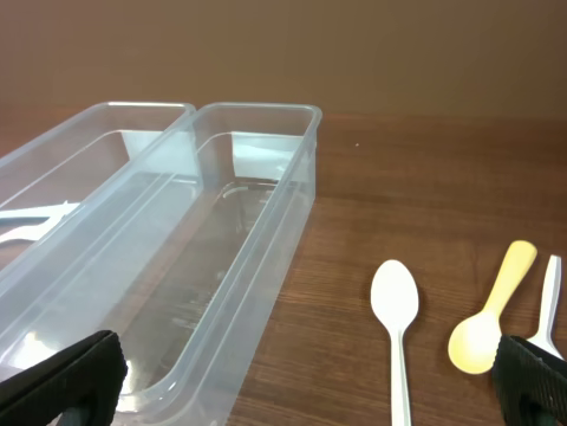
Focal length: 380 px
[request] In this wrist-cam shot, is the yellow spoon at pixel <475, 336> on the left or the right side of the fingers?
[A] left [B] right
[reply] [B]
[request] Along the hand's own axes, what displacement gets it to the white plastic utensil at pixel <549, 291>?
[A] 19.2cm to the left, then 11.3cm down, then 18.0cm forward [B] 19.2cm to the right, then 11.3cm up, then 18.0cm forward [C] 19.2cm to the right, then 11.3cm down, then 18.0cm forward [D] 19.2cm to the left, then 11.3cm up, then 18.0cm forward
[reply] [C]
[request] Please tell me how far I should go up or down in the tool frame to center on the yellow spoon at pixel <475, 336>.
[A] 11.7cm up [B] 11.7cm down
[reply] [B]
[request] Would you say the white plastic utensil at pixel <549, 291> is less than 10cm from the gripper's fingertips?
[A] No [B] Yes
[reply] [A]
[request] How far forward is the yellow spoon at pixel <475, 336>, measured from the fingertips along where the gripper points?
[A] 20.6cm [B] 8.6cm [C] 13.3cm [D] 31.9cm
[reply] [C]
